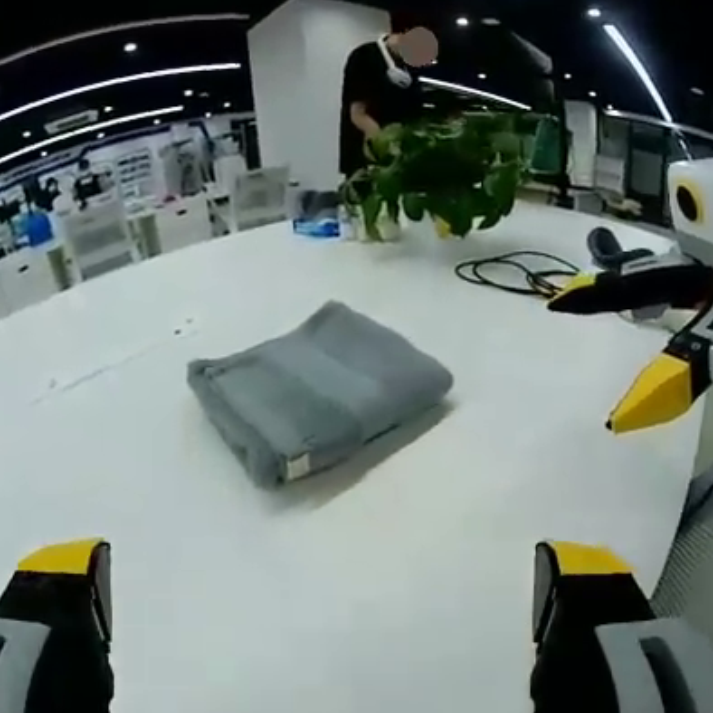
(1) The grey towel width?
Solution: I'd put it at 18.6 cm.
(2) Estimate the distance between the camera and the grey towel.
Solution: Close to 30.0 cm.
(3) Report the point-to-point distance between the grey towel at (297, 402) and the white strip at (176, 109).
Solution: Roughly 634.2 cm in a straight line.
